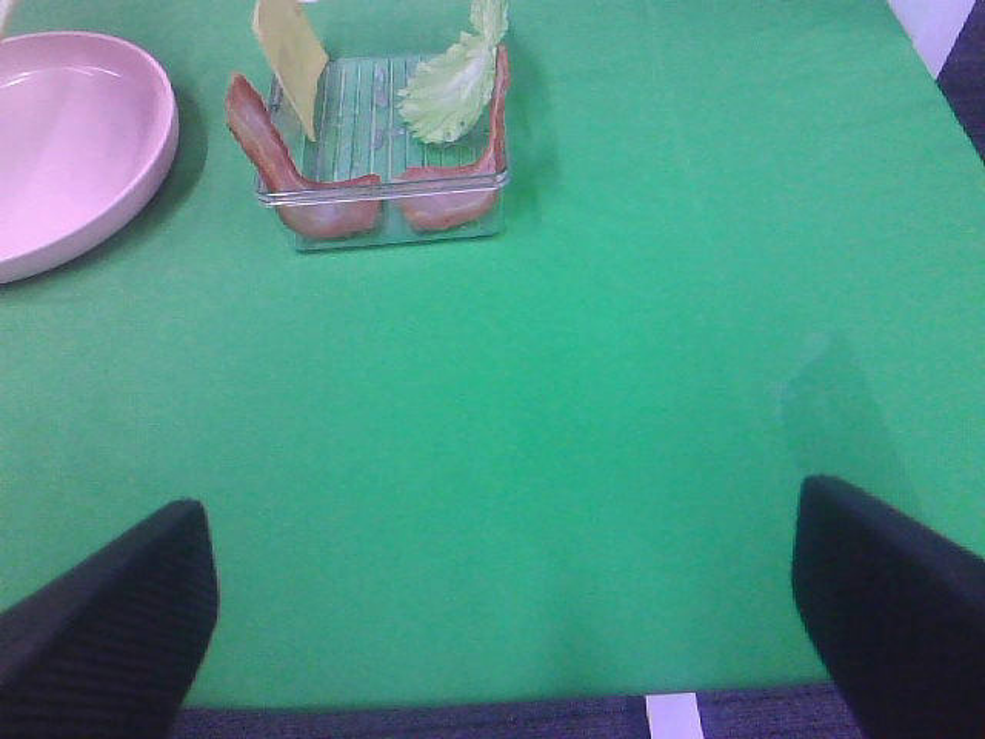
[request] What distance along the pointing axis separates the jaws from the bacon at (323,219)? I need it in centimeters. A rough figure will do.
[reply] 32 centimeters more.
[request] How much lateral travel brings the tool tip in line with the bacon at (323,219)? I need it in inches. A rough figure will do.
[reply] Roughly 3 inches to the left for the bacon at (323,219).
